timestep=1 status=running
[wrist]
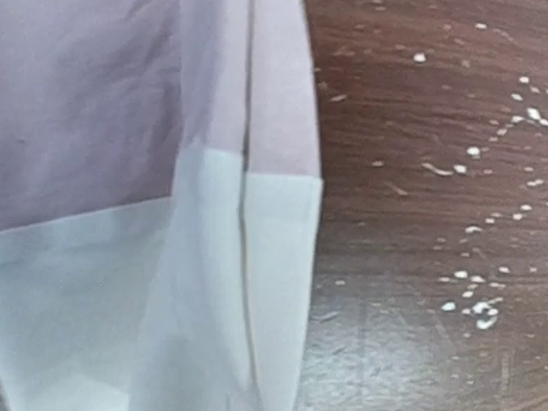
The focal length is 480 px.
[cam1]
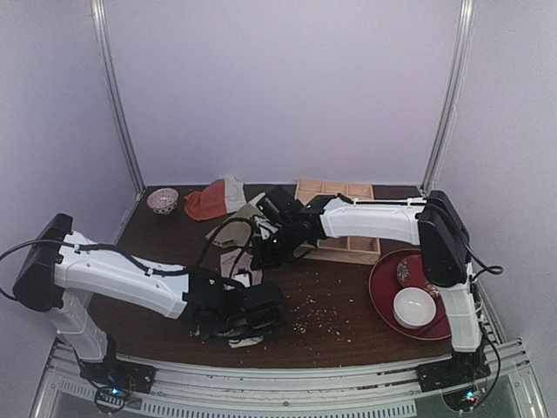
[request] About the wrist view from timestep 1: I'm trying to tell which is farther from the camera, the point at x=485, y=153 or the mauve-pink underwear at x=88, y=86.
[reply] The point at x=485, y=153.
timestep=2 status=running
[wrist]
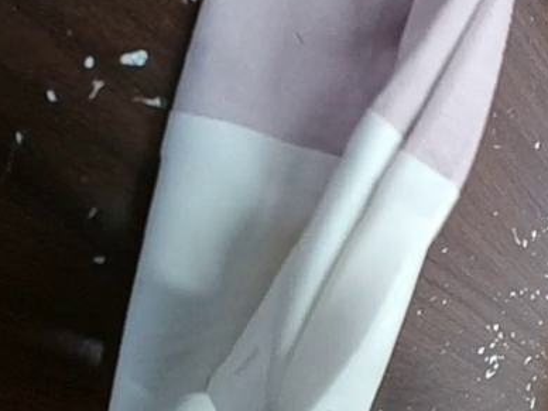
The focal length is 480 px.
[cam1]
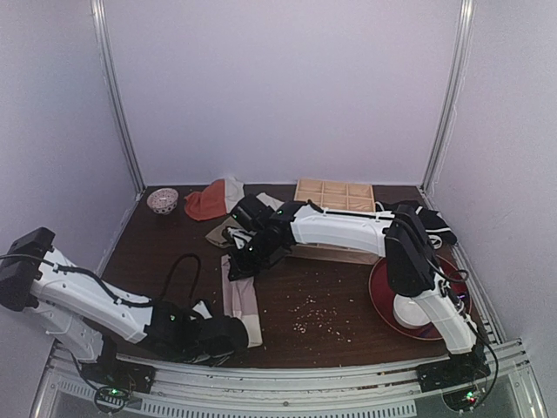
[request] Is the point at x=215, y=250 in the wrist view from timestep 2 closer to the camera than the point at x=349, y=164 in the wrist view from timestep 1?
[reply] Yes.
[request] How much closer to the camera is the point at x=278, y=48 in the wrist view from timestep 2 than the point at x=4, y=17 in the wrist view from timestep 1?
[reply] 1.1 in.
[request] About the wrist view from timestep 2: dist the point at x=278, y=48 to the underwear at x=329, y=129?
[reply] Around 0.9 in.
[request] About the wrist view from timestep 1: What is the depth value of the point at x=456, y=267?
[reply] Around 6.8 in.
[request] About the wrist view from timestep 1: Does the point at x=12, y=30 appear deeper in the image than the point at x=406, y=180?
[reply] No.
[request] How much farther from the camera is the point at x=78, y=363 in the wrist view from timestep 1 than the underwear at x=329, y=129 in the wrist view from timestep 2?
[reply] 1.1 in.
